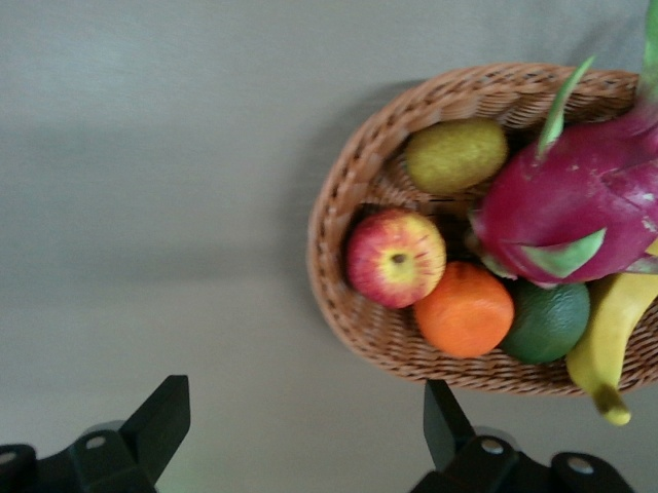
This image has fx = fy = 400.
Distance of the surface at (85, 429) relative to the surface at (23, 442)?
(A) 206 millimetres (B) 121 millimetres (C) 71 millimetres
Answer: (C)
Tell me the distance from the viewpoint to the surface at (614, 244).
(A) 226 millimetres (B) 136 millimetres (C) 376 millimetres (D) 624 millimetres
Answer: (A)
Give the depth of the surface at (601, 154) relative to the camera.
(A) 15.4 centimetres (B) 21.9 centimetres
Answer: (B)
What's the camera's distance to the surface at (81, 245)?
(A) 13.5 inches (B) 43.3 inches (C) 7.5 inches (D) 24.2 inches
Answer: (A)
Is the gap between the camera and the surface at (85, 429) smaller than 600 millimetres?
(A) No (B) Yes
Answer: (B)
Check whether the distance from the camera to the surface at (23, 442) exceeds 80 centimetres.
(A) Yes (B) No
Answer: (B)
